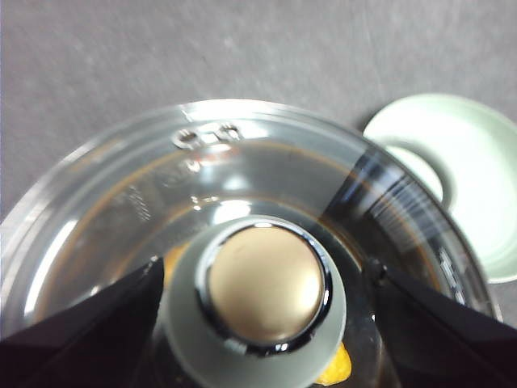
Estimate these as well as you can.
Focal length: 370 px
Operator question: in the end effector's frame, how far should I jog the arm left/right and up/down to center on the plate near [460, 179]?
The gripper should go 0.200 meters to the right and 0.045 meters down.

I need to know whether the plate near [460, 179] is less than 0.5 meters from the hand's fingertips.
yes

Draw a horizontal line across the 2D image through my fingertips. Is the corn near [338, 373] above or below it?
The corn near [338, 373] appears below the fingertips in the 2D image.

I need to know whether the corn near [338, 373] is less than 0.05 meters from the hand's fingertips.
no

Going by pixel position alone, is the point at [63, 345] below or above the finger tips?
The point at [63, 345] appears below the finger tips in the shot.

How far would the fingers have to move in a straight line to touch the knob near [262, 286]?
0.011 meters from the fingertips.

